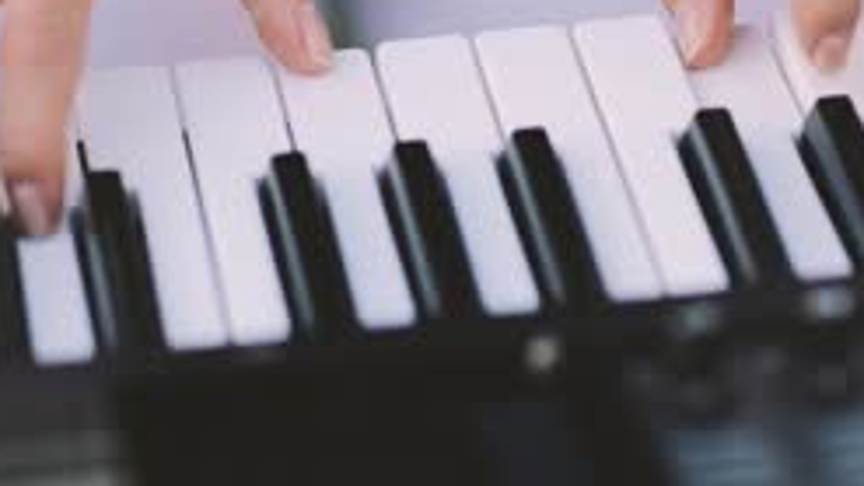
depth from camera for the black piano key at (117, 267)
Answer:
It's 39.6 in away.
Need depth of the spot at pixel (491, 253) from the camera.
Answer:
It's about 40.2 in away.
what is distance of the spot at pixel (236, 239) to the camera
Answer:
It's roughly 40.1 in from the lens.
What is the depth value of the spot at pixel (522, 295)?
Answer:
39.7 in.
